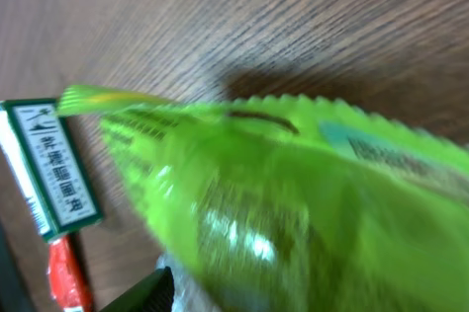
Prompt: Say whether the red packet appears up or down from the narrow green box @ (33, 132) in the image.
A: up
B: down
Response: B

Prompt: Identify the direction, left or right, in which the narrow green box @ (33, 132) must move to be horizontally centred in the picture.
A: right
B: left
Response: A

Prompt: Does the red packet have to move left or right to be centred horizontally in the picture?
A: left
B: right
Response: B

